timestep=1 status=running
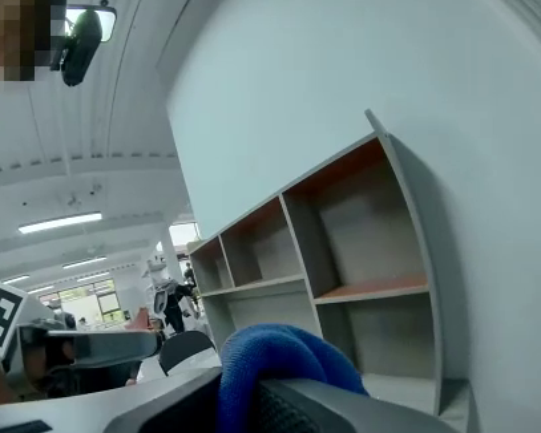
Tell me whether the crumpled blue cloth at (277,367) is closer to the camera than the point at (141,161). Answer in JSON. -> {"answer": true}
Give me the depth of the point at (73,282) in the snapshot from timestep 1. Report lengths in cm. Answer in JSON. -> {"answer_cm": 268.9}
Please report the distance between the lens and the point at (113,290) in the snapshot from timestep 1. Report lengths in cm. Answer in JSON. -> {"answer_cm": 311.8}
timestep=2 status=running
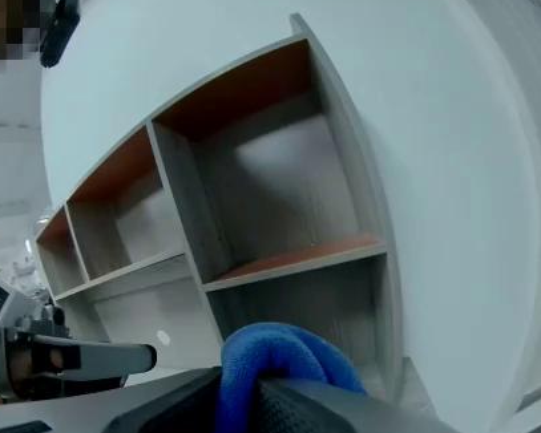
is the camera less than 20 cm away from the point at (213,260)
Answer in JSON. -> {"answer": false}
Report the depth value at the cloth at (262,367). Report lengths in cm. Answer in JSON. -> {"answer_cm": 7.8}
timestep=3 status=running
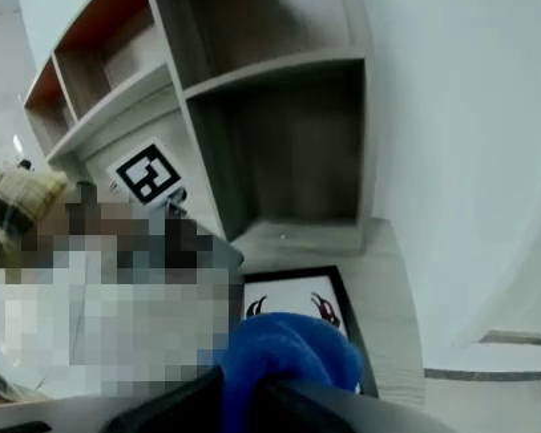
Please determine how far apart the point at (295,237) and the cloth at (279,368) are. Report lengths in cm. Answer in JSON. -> {"answer_cm": 31.5}
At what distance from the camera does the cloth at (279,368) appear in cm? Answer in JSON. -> {"answer_cm": 7.8}
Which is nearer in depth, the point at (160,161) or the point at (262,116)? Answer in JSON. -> {"answer": "point at (160,161)"}
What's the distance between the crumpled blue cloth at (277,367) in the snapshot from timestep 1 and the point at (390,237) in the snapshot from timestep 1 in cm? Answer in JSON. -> {"answer_cm": 48.0}
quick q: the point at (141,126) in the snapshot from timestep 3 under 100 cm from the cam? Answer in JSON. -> {"answer": true}
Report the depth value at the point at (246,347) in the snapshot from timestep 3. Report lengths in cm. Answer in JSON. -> {"answer_cm": 8.4}
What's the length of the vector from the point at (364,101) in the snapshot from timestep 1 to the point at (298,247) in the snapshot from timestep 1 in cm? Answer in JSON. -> {"answer_cm": 41.3}
